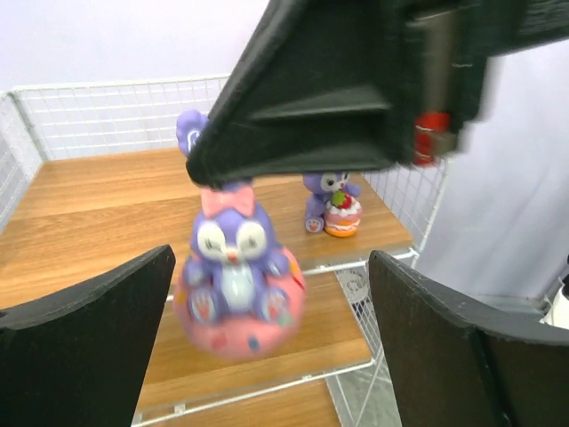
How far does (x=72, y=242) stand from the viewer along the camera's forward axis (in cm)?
24.2

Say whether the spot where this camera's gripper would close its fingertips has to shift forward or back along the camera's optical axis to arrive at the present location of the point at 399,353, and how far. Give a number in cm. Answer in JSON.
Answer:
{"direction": "back", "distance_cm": 4.0}

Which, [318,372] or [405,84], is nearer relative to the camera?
[405,84]

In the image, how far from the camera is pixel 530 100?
1.624 ft

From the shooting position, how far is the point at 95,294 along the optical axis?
9.3 cm

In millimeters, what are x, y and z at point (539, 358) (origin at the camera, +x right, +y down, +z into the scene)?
(37, 21, 50)

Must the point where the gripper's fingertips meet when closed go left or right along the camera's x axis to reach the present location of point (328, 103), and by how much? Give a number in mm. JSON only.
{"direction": "right", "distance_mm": 21}

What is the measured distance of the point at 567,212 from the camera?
606 mm

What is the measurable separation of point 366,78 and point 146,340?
119mm

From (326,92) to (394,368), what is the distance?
95 millimetres

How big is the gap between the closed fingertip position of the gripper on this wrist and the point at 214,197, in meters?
0.034

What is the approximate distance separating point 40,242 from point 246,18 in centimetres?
38.0

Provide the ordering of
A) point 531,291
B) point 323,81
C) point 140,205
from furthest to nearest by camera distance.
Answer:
point 531,291 > point 140,205 > point 323,81

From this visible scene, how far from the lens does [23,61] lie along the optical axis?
49.7 centimetres

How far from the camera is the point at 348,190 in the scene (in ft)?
0.803

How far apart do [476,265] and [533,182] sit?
189 mm

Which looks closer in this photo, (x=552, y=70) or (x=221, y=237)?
(x=221, y=237)

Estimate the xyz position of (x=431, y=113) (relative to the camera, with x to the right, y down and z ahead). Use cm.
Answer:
(4.5, -3.1, 10.6)

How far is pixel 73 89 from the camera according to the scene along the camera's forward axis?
31.0cm

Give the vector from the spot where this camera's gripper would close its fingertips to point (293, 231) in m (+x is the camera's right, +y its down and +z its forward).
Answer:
(0.014, -0.006, 0.105)

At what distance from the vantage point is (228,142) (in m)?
0.129

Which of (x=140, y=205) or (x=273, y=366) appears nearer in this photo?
(x=140, y=205)

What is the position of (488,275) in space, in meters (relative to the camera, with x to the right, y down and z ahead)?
(0.412, 0.119, 0.693)

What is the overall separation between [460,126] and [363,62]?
0.037m

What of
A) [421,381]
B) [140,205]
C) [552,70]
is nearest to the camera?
[421,381]

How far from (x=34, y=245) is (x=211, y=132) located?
19.4 centimetres

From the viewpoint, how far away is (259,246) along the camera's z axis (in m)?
0.146
